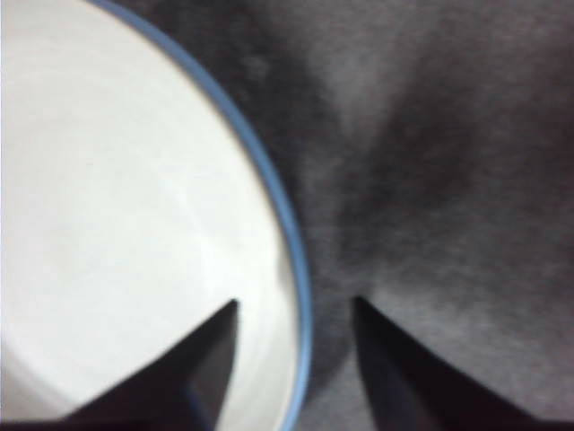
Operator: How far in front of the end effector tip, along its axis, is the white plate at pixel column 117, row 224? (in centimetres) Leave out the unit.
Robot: 3.8
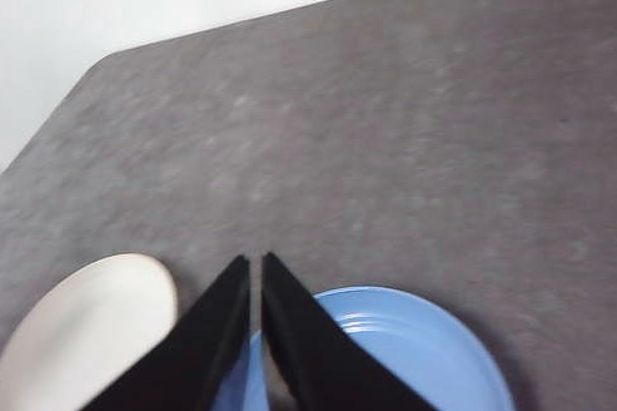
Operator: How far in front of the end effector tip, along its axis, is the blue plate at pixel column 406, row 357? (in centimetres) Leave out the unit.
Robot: 19.6
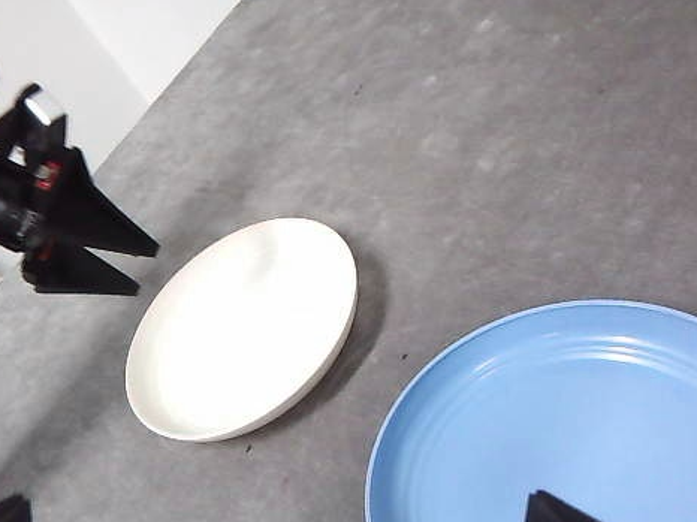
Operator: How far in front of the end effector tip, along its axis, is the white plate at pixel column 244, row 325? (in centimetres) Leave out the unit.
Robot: 39.2
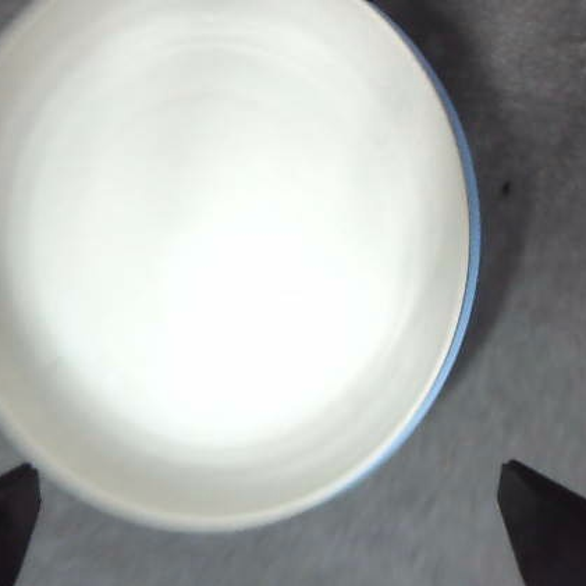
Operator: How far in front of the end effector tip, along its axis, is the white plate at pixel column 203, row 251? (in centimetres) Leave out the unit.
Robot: 14.1
